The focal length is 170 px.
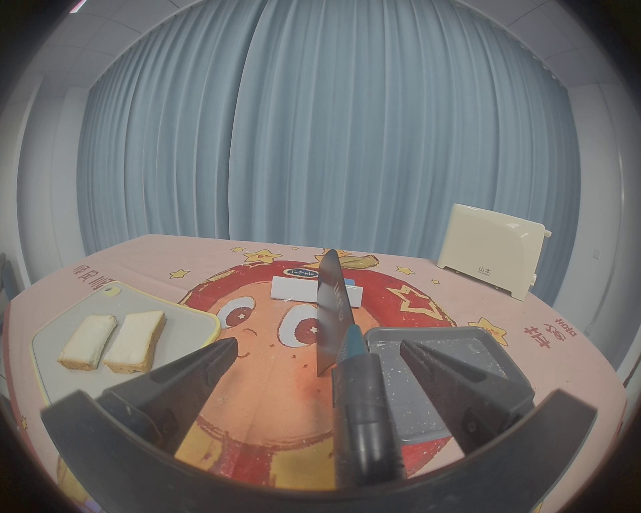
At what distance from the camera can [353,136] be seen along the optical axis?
766 mm

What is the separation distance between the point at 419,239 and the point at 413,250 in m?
0.071

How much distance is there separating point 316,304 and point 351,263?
6.83 inches

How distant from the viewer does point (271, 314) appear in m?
0.190

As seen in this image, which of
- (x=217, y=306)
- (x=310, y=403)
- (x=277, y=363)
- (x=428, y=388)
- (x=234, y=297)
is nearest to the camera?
(x=428, y=388)

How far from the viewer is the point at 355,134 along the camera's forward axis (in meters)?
0.762

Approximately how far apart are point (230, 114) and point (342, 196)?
0.806 metres

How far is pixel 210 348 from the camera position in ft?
0.235

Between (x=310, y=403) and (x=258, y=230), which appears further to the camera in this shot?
(x=258, y=230)

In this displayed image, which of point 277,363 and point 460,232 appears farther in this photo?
point 460,232

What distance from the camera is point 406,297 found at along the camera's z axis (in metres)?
0.245

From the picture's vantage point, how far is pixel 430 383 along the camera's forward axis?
0.064 m

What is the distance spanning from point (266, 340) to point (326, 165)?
877mm

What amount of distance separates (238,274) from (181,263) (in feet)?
0.465

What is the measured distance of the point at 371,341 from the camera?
148 mm

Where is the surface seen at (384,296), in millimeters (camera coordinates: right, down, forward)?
(95, 60, 245)

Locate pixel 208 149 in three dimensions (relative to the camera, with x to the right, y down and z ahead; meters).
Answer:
(-0.653, -0.625, 0.811)

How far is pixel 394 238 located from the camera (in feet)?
3.046

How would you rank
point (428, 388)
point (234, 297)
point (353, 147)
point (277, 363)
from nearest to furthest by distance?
point (428, 388) < point (277, 363) < point (234, 297) < point (353, 147)

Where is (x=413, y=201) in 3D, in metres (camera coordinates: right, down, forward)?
(0.500, -0.294, 0.835)

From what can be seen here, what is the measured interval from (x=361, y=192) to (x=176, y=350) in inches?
35.97

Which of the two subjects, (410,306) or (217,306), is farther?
(410,306)

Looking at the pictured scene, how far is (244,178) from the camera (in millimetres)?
864
